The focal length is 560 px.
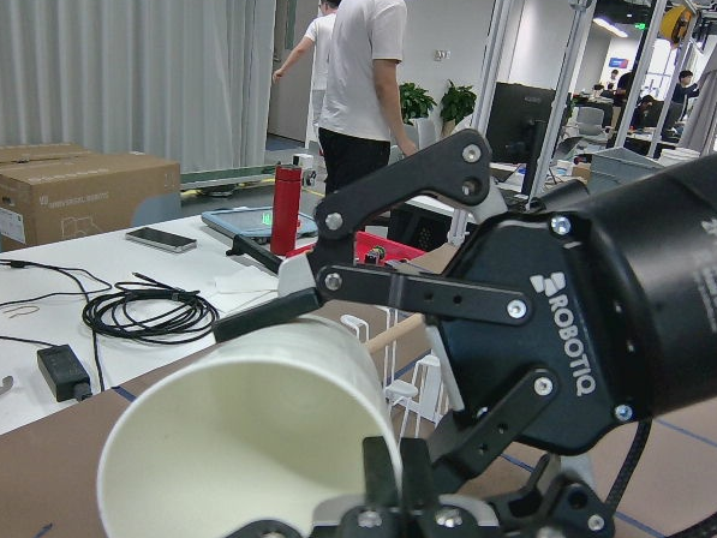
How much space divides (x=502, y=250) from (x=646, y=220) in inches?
1.64

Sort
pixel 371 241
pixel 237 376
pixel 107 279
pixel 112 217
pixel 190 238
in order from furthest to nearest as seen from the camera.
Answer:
1. pixel 112 217
2. pixel 371 241
3. pixel 190 238
4. pixel 107 279
5. pixel 237 376

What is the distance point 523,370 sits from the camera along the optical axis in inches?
7.03

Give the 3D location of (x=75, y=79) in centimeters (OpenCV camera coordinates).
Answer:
(-174.9, -116.8, 344.3)

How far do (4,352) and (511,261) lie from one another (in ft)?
3.04

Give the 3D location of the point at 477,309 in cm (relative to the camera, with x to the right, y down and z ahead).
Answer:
(3.7, 1.2, 17.3)

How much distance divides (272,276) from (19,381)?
57.2 centimetres

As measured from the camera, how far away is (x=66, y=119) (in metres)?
3.47

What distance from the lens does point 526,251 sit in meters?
0.18

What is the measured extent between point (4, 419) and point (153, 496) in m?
0.71

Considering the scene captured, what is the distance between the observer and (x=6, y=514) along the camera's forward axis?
19.89 inches

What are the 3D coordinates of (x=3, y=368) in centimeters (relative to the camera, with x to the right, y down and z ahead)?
(-53.1, 14.8, 83.0)

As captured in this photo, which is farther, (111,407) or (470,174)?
(111,407)

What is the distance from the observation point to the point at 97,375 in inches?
33.11

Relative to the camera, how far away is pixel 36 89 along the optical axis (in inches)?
128.85

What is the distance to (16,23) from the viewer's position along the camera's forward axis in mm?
3087

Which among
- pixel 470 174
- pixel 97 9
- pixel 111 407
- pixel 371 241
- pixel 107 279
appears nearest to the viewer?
pixel 470 174

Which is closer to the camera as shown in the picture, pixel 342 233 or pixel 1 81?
pixel 342 233

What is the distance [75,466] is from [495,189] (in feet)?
1.84

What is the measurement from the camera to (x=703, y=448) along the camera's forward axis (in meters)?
0.75

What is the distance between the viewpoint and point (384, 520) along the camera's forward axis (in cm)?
11.2

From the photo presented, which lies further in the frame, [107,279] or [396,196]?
[107,279]

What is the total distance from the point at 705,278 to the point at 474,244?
0.212 feet
